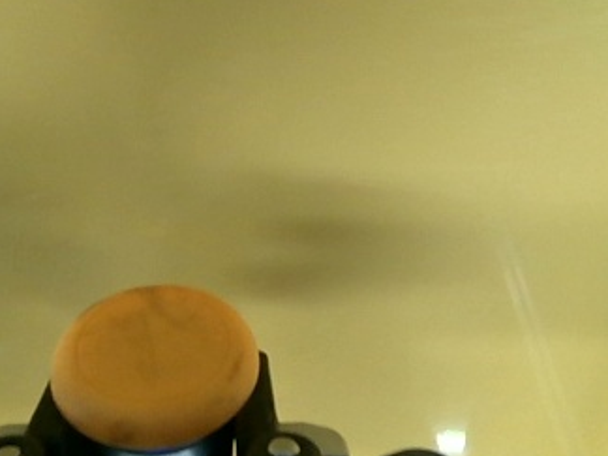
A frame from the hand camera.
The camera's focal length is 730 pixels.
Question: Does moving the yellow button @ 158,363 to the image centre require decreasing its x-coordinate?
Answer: no

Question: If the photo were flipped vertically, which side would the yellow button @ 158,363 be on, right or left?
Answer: left

